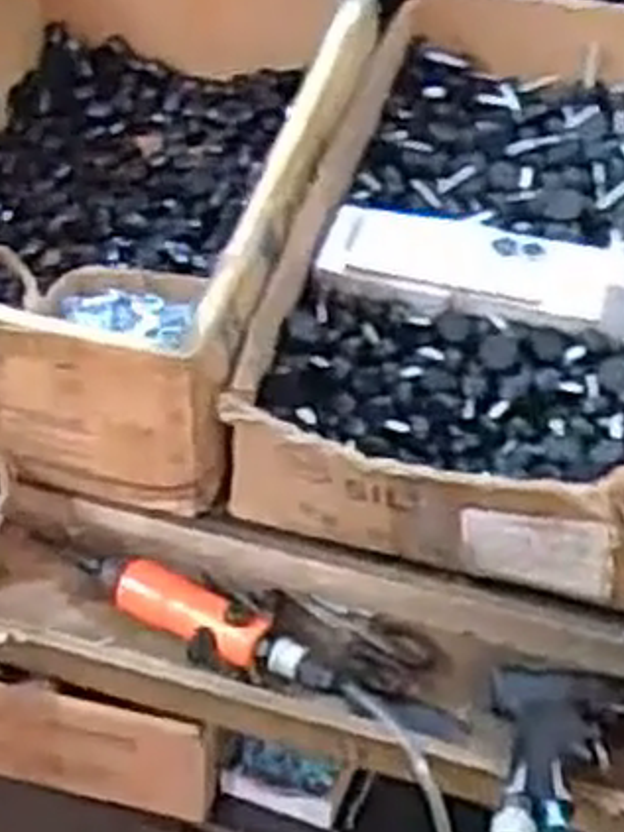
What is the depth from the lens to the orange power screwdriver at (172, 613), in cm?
105.1
